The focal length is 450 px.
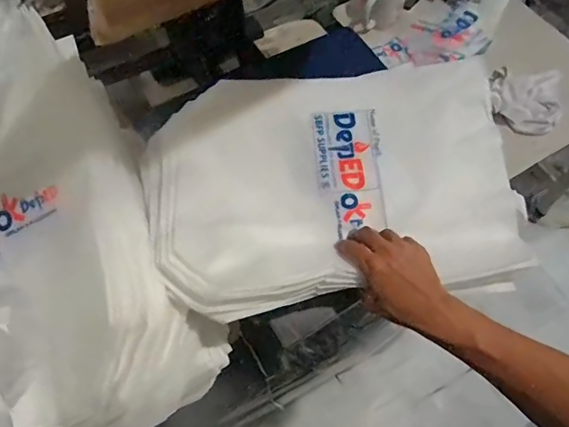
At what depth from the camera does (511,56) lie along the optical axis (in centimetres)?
101.5

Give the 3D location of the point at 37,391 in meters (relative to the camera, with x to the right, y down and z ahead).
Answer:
(-0.248, 0.179, 0.475)

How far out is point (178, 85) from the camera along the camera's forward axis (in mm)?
887

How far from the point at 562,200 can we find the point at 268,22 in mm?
1125

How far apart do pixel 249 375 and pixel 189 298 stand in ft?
2.661

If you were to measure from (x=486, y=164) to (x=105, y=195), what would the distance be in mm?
490

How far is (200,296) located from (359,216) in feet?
0.765

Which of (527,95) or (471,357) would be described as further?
(527,95)

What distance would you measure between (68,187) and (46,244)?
6.6 centimetres

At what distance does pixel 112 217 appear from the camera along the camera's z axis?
0.518 metres

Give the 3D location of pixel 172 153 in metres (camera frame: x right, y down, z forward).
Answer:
(-0.152, -0.081, 0.627)

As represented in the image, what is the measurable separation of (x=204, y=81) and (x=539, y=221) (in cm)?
126.0

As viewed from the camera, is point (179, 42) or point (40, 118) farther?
point (179, 42)

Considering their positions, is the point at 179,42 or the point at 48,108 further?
the point at 179,42

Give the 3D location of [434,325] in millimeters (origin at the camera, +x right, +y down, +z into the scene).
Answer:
(159, 119, 469)

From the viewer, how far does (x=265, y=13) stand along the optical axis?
3.689 feet

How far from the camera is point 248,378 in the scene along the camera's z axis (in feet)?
4.107

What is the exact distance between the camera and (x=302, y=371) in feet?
3.404

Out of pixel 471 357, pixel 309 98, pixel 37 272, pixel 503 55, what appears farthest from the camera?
pixel 503 55

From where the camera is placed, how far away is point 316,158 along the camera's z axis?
634mm

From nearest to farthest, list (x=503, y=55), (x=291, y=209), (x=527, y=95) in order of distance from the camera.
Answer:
(x=291, y=209), (x=527, y=95), (x=503, y=55)

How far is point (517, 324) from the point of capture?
136.9 cm

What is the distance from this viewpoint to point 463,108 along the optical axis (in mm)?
621
